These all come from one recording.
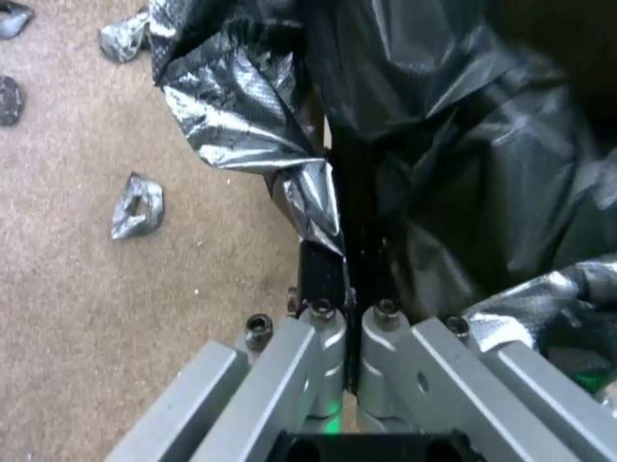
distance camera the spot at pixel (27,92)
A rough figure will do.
approximately 0.37 m
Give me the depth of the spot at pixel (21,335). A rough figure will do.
approximately 0.29 m
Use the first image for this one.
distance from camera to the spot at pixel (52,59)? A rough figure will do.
approximately 0.38 m
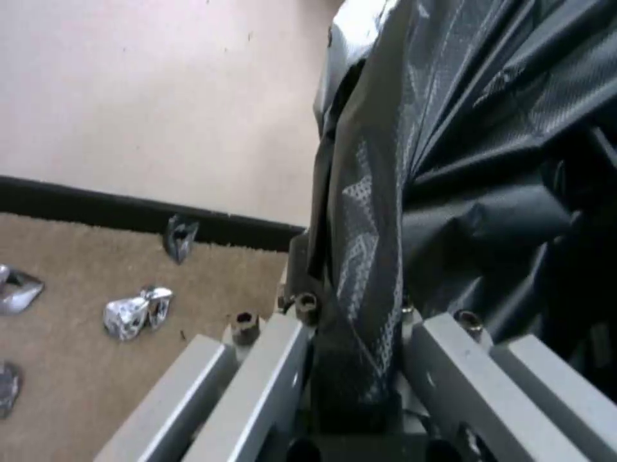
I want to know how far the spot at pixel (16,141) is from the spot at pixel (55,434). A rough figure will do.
approximately 0.29 m
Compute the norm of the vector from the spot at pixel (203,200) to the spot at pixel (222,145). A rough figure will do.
approximately 0.10 m
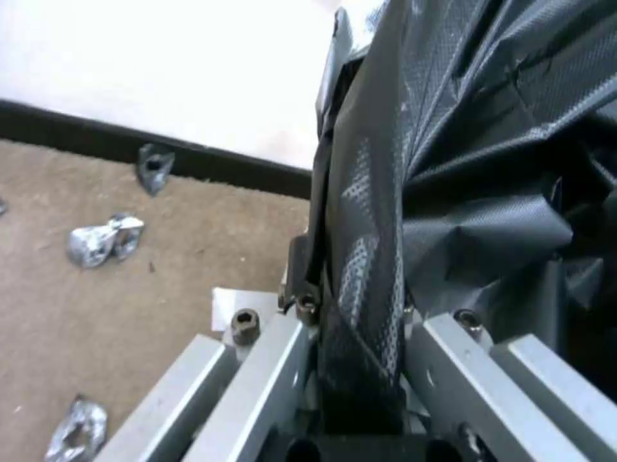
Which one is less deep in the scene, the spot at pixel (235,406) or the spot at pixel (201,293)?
the spot at pixel (235,406)
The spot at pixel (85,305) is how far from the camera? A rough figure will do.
approximately 0.40 m
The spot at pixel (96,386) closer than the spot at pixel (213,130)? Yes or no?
yes
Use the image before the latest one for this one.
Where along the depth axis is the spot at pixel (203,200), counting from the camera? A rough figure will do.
approximately 0.53 m
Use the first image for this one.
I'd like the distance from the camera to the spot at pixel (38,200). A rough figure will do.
approximately 0.33 m
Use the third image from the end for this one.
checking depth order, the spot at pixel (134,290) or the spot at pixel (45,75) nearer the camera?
the spot at pixel (134,290)
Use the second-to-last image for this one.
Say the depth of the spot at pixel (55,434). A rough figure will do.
approximately 0.36 m
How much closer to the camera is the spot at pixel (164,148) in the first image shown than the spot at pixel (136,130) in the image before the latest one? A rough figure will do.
0.06 m
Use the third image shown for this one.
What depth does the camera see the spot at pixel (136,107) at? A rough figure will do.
approximately 0.46 m
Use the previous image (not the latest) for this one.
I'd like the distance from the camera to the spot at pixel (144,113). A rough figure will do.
approximately 0.42 m
